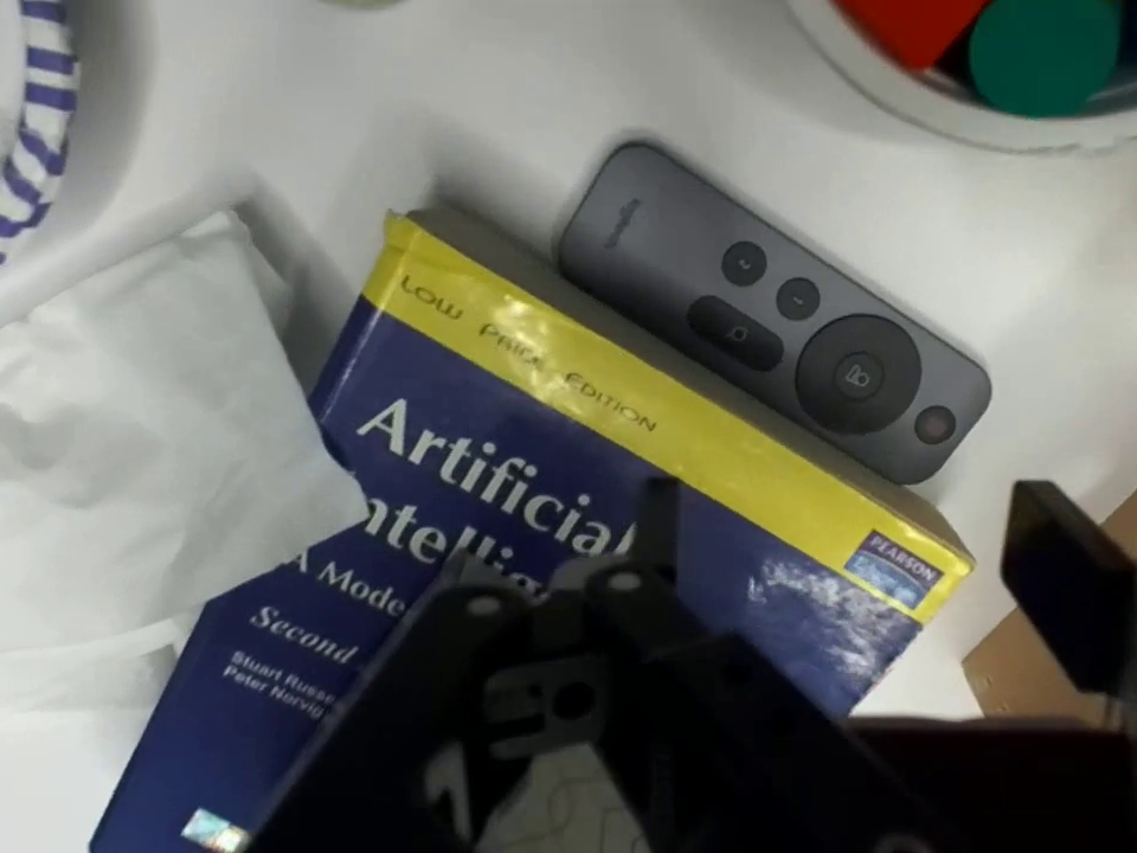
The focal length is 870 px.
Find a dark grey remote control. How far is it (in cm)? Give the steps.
Location: (679, 254)
Edge pixels: (585, 192), (957, 445)
Span in the image = √((957 - 585)² + (445 - 192)²) = 450 px
Real span ≈ 14.1 cm
Distance = focal length × real span / span in the image = 870 × 14.1 / 450 = 27.3 cm
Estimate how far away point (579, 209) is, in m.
0.254
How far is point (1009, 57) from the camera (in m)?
0.187
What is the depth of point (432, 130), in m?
0.251
